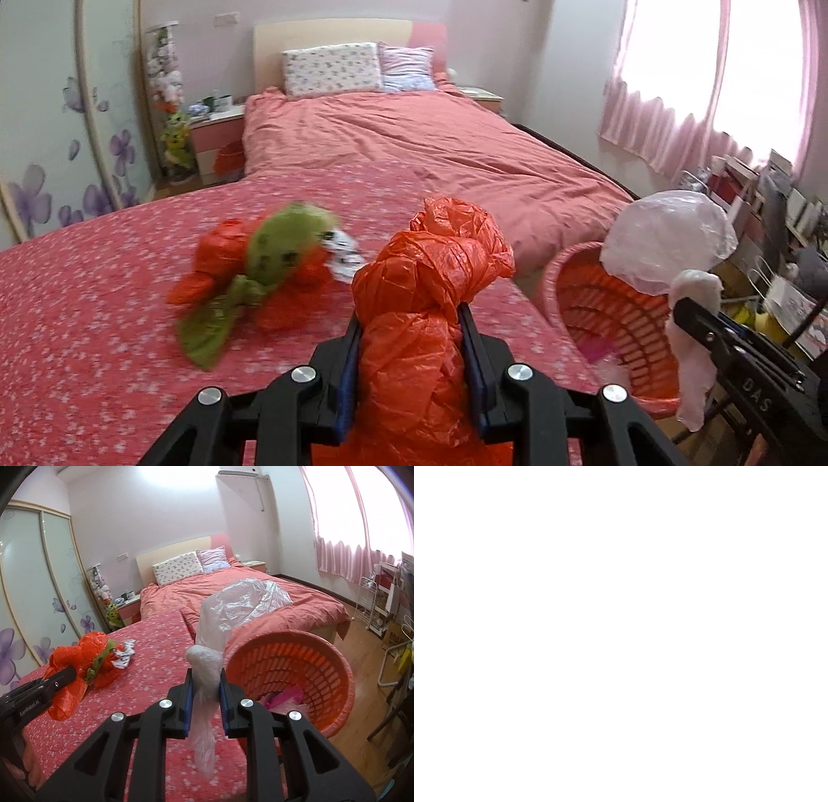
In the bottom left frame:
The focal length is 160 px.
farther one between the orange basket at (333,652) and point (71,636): Point (71,636)
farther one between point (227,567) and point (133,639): Point (227,567)
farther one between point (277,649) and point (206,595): Point (206,595)
